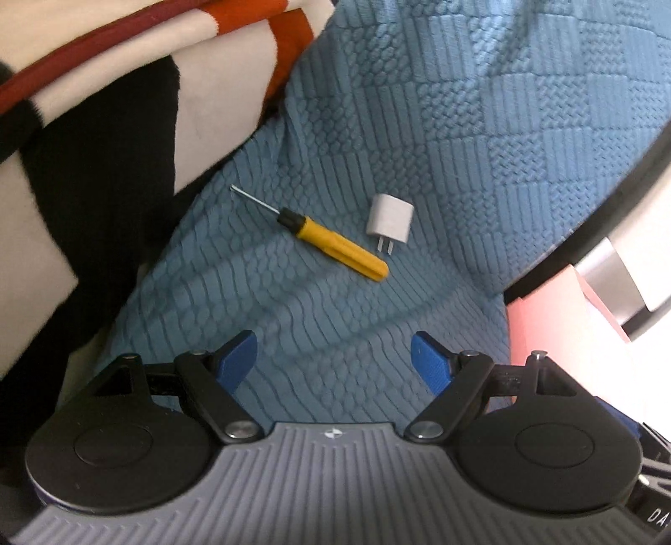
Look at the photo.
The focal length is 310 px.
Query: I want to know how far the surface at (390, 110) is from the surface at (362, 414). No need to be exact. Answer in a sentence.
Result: I'd say 264 mm.
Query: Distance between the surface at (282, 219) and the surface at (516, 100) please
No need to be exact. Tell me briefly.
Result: Around 251 mm.
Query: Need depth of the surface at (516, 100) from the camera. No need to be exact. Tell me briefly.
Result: Somewhere near 238 mm.
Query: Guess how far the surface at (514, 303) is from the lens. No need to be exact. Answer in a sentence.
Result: It's roughly 384 mm from the lens.
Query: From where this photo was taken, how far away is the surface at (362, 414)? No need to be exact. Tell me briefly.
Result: Looks like 216 mm.
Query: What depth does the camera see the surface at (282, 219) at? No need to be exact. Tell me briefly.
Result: Approximately 265 mm.
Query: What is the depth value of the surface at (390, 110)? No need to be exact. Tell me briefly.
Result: About 270 mm from the camera.
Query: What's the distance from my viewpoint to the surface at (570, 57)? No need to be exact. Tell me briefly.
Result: Maybe 187 mm.
